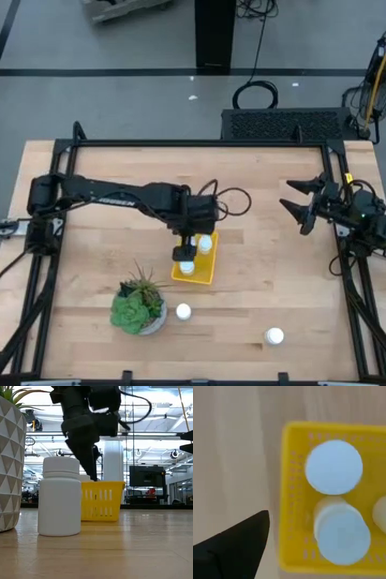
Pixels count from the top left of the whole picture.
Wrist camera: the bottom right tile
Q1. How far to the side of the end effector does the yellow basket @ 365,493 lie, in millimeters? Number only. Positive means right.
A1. 46

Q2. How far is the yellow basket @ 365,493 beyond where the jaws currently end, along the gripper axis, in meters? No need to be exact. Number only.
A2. 0.08

